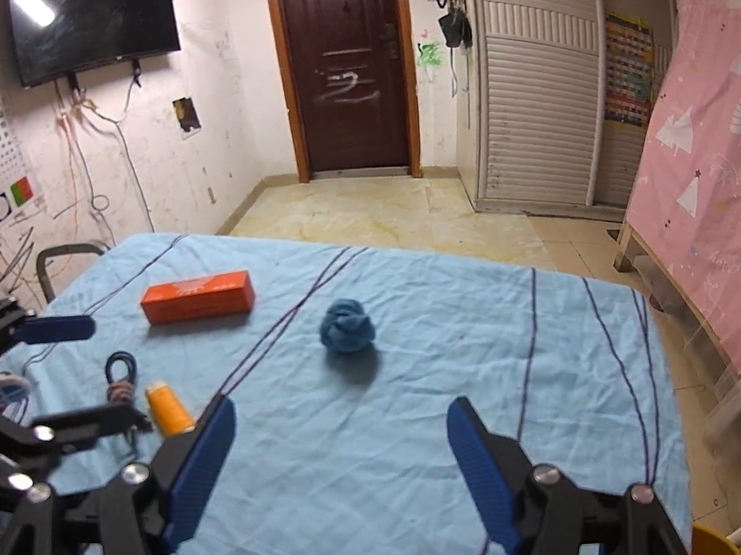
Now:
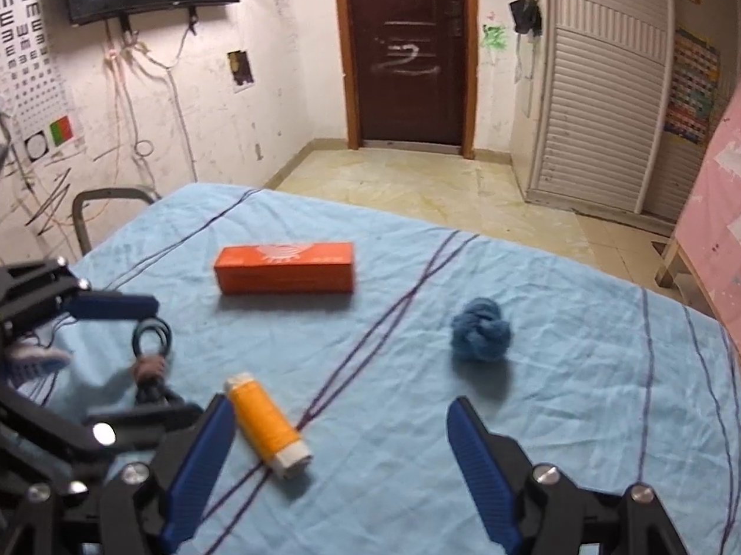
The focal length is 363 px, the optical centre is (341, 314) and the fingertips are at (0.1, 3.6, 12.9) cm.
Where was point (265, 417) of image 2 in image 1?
[169, 411]
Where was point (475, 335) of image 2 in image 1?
[334, 330]
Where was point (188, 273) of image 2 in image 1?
[127, 311]
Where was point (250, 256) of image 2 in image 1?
[167, 292]
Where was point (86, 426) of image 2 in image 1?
[31, 427]
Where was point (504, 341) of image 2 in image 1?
[364, 333]
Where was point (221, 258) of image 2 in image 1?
[146, 295]
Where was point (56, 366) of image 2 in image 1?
[18, 391]
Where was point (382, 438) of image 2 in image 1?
[262, 422]
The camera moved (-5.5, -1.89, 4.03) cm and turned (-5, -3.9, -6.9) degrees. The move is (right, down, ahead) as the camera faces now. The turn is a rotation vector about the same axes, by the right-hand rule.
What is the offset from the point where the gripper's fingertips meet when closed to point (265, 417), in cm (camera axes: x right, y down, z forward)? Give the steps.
Same point in image 1: (169, 411)
Lens distortion: too large to triangulate
Estimated depth ≈ 15.5 cm
Right of the camera ≈ -3.4 cm
Down from the camera ≈ 4.6 cm
Offset = (right, down, depth) - fingertips = (-3.4, 4.6, 15.5) - (0.1, 3.6, 12.9) = (-3.5, 1.0, 2.6) cm
Between the fingers? no
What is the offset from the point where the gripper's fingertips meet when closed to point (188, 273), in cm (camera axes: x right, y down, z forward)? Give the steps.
Same point in image 1: (127, 311)
Lens distortion: too large to triangulate
Estimated depth ≈ 25.9 cm
Right of the camera ≈ -11.6 cm
Down from the camera ≈ -3.2 cm
Offset = (right, down, depth) - fingertips = (-11.6, -3.2, 25.9) - (0.1, 3.6, 12.9) = (-11.7, -6.8, 13.0) cm
Between the fingers? no
